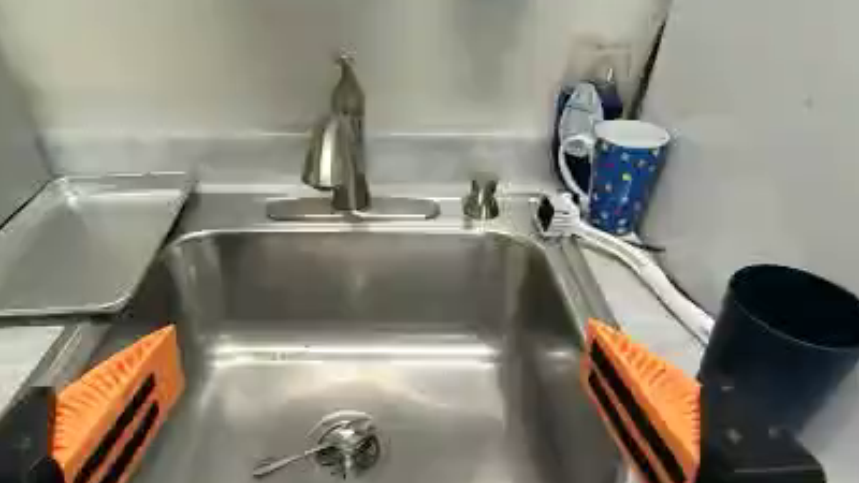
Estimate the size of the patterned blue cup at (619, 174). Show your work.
Physical size ≈ 14.5 cm
Edge pixels: (602, 227), (637, 121)
Apparent size = √((637 - 602)² + (227 - 121)²) = 112 px
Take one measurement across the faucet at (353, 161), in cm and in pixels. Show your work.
Physical size ≈ 21.8 cm
Edge pixels: (353, 63), (353, 217)
Apparent size = 217 - 63 = 154 px
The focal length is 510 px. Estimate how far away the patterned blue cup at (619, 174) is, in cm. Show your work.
Depth = focal length × physical size / apparent size = 510 × 14.5 / 112 = 66.0 cm
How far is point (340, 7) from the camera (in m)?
0.713
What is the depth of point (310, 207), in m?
0.782
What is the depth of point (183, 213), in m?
0.780
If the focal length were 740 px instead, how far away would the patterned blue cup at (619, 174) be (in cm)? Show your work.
Depth = focal length × physical size / apparent size = 740 × 14.5 / 112 = 95.8 cm
